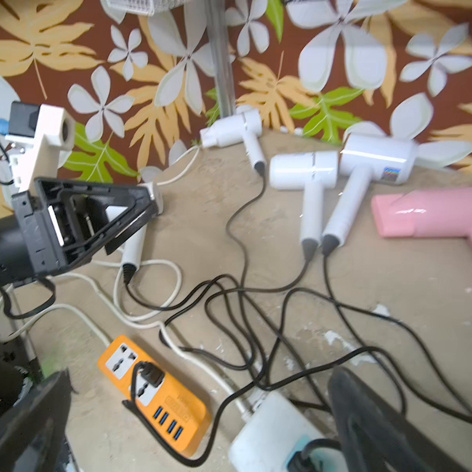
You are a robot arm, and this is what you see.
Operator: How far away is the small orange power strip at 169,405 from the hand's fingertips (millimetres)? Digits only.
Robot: 246
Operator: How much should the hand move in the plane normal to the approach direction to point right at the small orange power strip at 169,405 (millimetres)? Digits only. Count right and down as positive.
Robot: -34, 208
